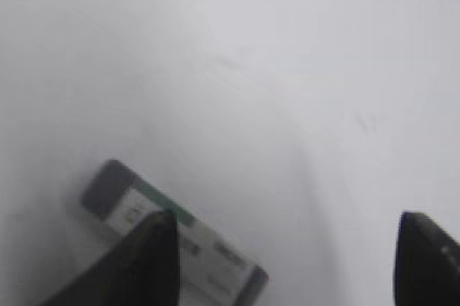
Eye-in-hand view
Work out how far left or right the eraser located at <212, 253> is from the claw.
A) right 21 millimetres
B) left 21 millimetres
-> B
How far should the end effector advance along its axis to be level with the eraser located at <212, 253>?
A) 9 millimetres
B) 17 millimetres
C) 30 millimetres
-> C
